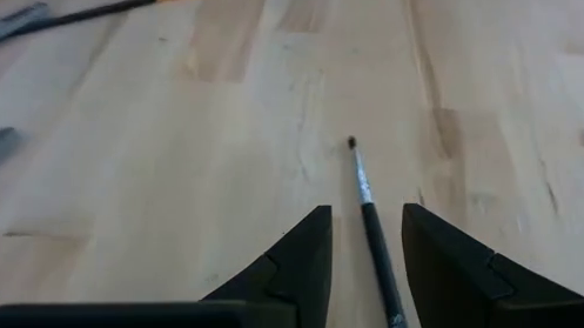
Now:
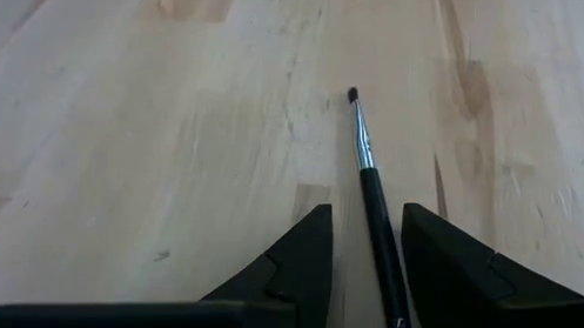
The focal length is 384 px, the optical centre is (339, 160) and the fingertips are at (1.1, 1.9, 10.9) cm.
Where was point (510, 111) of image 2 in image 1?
[478, 150]
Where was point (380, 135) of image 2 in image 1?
[376, 177]
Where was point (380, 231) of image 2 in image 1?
[380, 252]
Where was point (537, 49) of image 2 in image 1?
[500, 98]
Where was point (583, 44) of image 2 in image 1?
[536, 91]
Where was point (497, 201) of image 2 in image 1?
[468, 226]
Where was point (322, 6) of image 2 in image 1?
[323, 65]
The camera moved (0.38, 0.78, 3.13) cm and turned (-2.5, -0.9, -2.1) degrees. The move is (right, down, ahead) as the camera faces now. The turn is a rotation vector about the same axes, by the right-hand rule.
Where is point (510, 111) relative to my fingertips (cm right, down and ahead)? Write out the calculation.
Same point in image 1: (478, 150)
Lens distortion: small
Corrected for the turn = (478, 150) rotated by (2.5, 0.9, 2.1) degrees = (486, 138)
Disparity in y = 138 - 111 = 27 px
Pixels from centre = 138 - 160 = -22 px
Depth = (focal length * move down - pixels from centre * move ahead) / disparity = (384 * 0.78 - (-22) * 3.13) / 27 = (299.52 - (-68.86)) / 27 = 368.38 / 27 = 13.6 cm
Right of the camera = (x - centre x) * depth / focal length = (510 - 339) * 13.6 / 384 = 6.1 cm
Down from the camera = (y - centre y) * depth / focal length = (111 - 160) * 13.6 / 384 = -1.7 cm
Offset = (right, down, depth) - fingertips = (6.1, -1.7, 13.6) - (1.1, 1.9, 10.9) = (5.0, -3.6, 2.7) cm
Would closing now pinch that exact spot? no
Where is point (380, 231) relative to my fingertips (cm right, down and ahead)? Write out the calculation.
Same point in image 1: (380, 252)
Lens distortion: small
Corrected for the turn = (380, 252) rotated by (2.5, 0.9, 2.1) degrees = (383, 236)
Disparity in y = 236 - 231 = 5 px, too small to triangulate
Depth by eye ≈ 10.0 cm
Right of the camera = (x - centre x) * depth / focal length = (380 - 339) * 10.0 / 384 = 1.1 cm
Down from the camera = (y - centre y) * depth / focal length = (231 - 160) * 10.0 / 384 = 1.8 cm
Offset = (right, down, depth) - fingertips = (1.1, 1.8, 10.0) - (1.1, 1.9, 10.9) = (0.0, -0.1, -0.9) cm
Would closing now pinch that exact spot? yes
